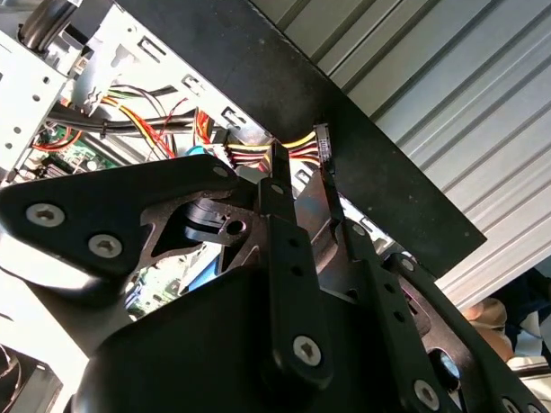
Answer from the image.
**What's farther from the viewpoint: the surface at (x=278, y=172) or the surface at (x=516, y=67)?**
It would be the surface at (x=516, y=67).

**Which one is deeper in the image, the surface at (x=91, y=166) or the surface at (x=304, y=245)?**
The surface at (x=91, y=166) is the farther one.

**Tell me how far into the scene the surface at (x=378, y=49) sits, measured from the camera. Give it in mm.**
Its depth is about 310 millimetres.

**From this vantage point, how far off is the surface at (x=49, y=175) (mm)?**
About 322 millimetres.

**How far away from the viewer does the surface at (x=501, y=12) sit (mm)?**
300 millimetres or so.

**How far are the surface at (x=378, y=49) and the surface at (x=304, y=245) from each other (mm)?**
Close to 275 millimetres.

